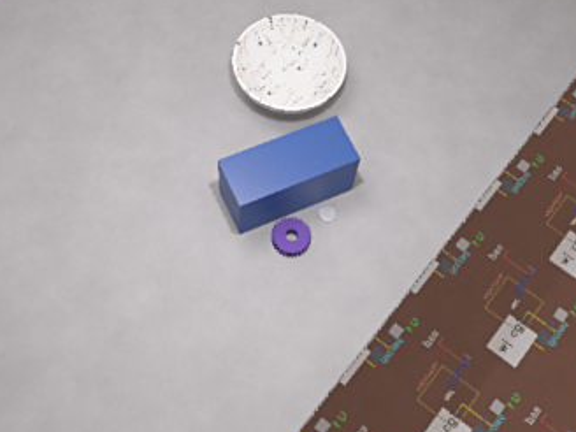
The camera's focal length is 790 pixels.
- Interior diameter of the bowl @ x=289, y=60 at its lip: 151 mm
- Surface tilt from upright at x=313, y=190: 0 deg
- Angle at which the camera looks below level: 65 deg
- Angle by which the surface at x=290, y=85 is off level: 0 deg
